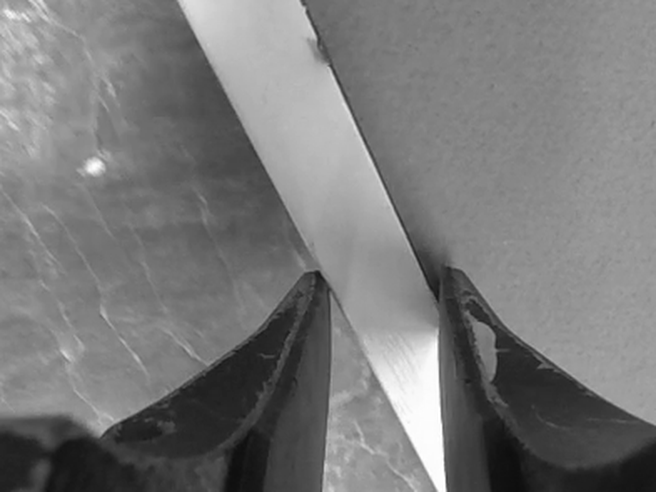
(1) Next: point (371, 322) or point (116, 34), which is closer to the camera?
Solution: Point (116, 34) is nearer the lens.
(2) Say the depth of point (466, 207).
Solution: The depth is 15.3 centimetres.
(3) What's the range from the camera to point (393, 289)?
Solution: 16.0 centimetres from the camera.
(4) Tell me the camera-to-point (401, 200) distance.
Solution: 15.1 centimetres, roughly.
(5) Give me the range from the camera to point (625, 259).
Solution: 16.4 centimetres, roughly.
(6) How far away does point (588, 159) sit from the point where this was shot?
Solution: It's 15.1 centimetres away.
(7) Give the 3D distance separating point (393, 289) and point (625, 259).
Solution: It's about 5.5 centimetres.
